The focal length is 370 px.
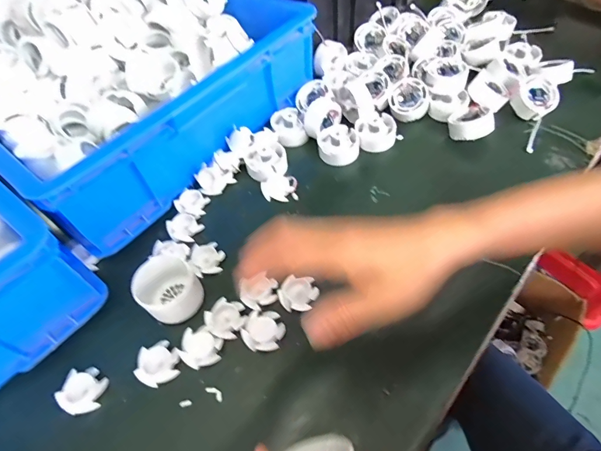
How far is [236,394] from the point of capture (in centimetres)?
34.7

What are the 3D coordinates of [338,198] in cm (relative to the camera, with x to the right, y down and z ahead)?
(4.8, -3.3, 47.0)

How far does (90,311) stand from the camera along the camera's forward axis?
1.282 ft

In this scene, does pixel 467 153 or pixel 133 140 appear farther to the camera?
pixel 467 153

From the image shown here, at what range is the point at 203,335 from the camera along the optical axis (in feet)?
1.22

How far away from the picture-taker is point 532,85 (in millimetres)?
507

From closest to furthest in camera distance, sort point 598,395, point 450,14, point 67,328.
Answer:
point 67,328 < point 450,14 < point 598,395

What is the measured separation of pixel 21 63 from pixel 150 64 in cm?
16.7

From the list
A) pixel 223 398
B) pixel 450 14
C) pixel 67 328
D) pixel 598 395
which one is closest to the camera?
pixel 223 398

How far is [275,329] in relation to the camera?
0.37 meters

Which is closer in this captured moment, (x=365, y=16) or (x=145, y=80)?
(x=145, y=80)

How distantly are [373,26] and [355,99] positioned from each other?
0.19m

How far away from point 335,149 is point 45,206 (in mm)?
333

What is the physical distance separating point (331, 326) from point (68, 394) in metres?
0.28

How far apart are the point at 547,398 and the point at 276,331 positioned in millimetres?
437

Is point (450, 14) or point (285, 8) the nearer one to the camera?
point (285, 8)

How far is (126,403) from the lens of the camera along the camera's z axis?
1.143 ft

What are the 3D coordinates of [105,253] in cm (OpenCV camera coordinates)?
(-22.5, 3.3, 43.5)

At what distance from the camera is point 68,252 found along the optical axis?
43.9cm

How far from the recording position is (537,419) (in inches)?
19.06

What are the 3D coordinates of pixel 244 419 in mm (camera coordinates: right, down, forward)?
(-51, 178, 335)

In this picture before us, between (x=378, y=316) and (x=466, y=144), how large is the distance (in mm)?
361

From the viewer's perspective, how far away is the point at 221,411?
33.9cm
